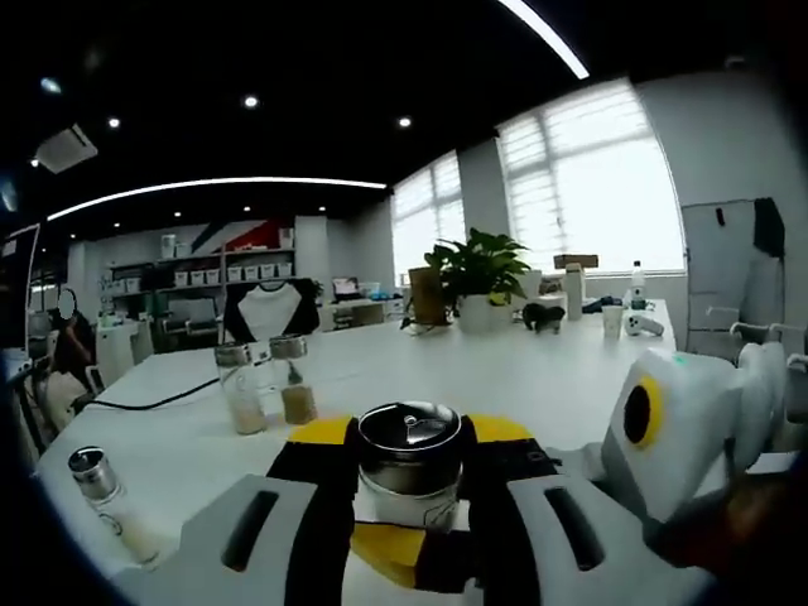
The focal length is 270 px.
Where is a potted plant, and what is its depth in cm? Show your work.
Location: (481, 268)
Edges: (468, 240), (503, 315)
Size in the image = √((503 - 468)² + (315 - 240)²) = 83 px
Real size ≈ 29.3 cm
Depth = focal length × real size / size in the image = 270 × 29.3 / 83 = 95.3 cm
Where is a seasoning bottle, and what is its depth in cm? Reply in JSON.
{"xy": [287, 350], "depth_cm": 31.7}
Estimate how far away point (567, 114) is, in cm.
173.2
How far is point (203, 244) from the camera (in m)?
3.933
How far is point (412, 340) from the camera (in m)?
0.860
